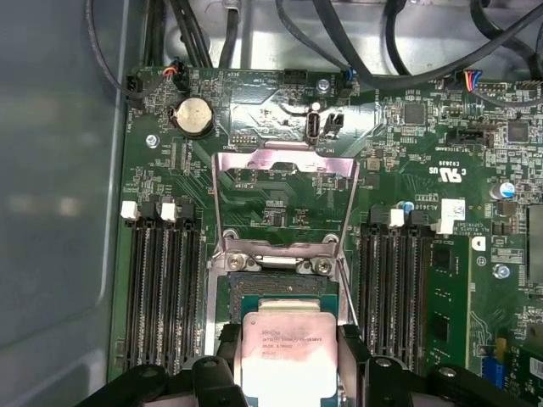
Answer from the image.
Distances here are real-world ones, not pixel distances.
Please determine how far apart the point at (39, 153) and the point at (185, 253) are.
Straight line: 8.4 centimetres.

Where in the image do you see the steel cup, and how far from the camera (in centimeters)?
I don't see any steel cup in this image.

Is a coin battery in the frame?
Yes

